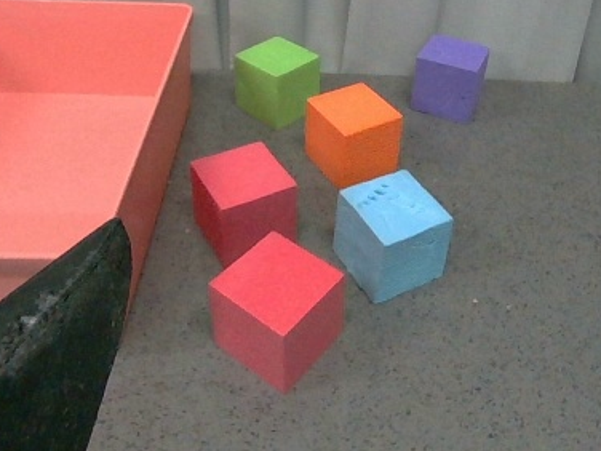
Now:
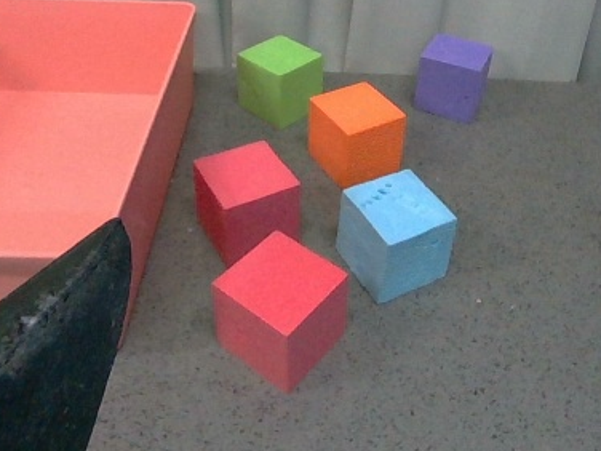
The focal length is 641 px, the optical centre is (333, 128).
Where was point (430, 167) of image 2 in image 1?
[427, 167]
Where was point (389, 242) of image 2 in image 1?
[385, 242]
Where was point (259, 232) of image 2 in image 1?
[256, 233]
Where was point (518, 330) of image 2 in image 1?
[514, 329]
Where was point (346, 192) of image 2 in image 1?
[342, 193]
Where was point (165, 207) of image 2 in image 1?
[162, 208]
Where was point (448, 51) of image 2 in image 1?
[445, 52]
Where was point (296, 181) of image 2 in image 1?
[293, 182]
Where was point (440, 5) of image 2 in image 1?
[437, 6]
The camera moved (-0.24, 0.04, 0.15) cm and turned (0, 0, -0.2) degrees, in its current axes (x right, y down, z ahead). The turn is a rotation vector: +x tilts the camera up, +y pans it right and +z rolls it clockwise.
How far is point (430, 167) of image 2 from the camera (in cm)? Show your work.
In image 1: (427, 167)
Lens distortion: small
Without the rotation = (427, 167) rotated by (0, 0, 0.2) degrees = (427, 167)
Disparity in x = 427 − 430 = -3 px, too small to triangulate
Estimated depth ≈ 58.7 cm
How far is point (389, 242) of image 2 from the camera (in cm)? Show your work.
In image 1: (385, 242)
Lens distortion: small
Without the rotation = (385, 242) rotated by (0, 0, 0.2) degrees = (385, 242)
Disparity in x = 385 − 389 = -4 px, too small to triangulate
Estimated depth ≈ 41.8 cm
